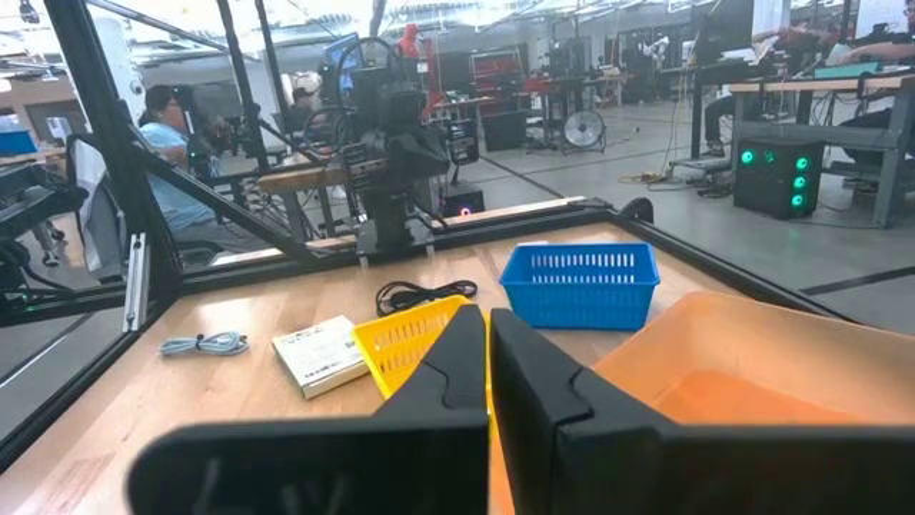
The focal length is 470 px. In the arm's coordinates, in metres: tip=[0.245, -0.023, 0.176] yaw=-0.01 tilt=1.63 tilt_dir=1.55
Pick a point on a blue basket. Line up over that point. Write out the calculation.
Blue basket: pixel (579, 286)
Spot straight below the gripper: below the image
Gap right in the image ≈ 0.092 m
Gap up in the image ≈ 0.321 m
Image right, in the arm's axes = (cos(yaw), sin(yaw)) = (cos(-0.01), sin(-0.01)) = (1.000, -0.010)
Image up, in the arm's axes = (-sin(yaw), cos(yaw)) = (0.010, 1.000)
Move = gap right × image right + gap up × image up = 0.092 × (1.000, -0.010) + 0.321 × (0.010, 1.000) = (0.095, 0.320) m
Goal = tip + move = (0.245, -0.023) + (0.095, 0.320) = (0.340, 0.297) m
Distance to move = √(0.095² + 0.320²) = 0.334 m
Lined up before moving (within 0.02 m)? 0.334 ≥ 0.02, so no
